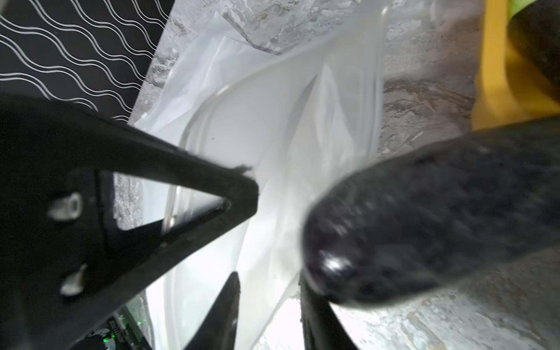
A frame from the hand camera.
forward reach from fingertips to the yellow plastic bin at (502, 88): 3.9 centimetres
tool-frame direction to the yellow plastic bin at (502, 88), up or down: up
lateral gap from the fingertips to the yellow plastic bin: 11.0 centimetres right
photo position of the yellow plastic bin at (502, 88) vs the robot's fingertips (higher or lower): higher
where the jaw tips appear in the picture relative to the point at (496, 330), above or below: above
